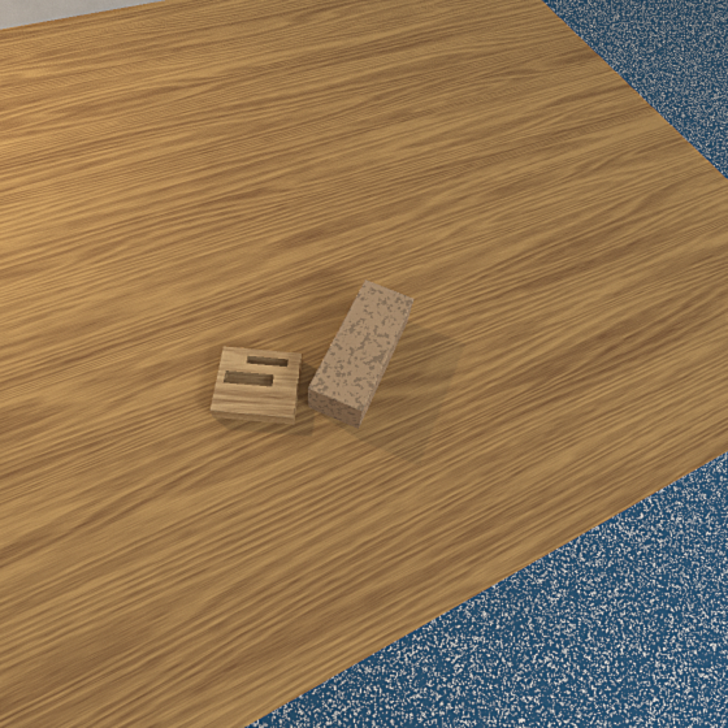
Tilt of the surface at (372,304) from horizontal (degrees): 0
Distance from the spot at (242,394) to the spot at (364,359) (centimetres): 10.2
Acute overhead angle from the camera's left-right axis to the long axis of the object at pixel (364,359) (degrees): 67
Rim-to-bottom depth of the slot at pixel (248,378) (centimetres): 1.0
